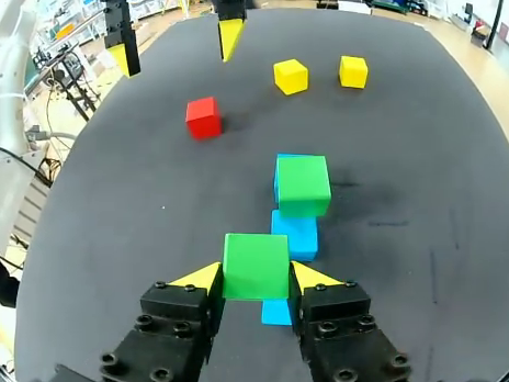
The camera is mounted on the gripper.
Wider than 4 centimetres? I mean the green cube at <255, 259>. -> no
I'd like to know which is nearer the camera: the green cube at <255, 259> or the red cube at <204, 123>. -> the green cube
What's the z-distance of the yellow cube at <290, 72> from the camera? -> 24.1 centimetres
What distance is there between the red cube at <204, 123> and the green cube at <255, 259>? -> 16.5 centimetres
